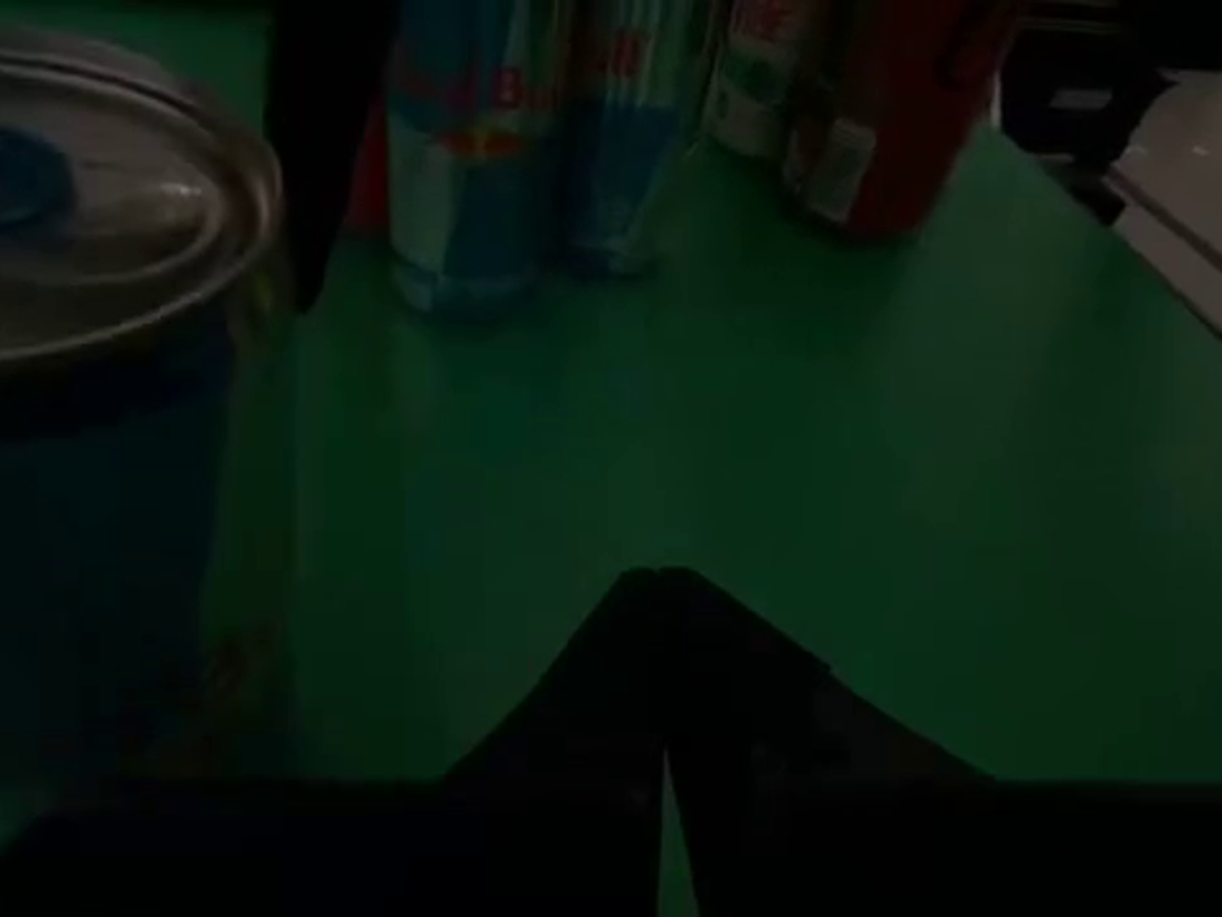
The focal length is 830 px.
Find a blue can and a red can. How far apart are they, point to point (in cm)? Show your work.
Blue can: at (645, 49), depth ≈ 24.9 cm
Red can: at (905, 54), depth ≈ 29.3 cm
Difference in the image plane ≈ 9.9 cm
Depth difference = 29.3 − 24.9 = 4.4 cm
Distance = √(difference in the image plane² + depth difference²) = √(9.9² + 4.4²) = 10.8 cm
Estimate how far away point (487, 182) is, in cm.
24.3
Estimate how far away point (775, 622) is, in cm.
21.4
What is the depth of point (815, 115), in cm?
33.2
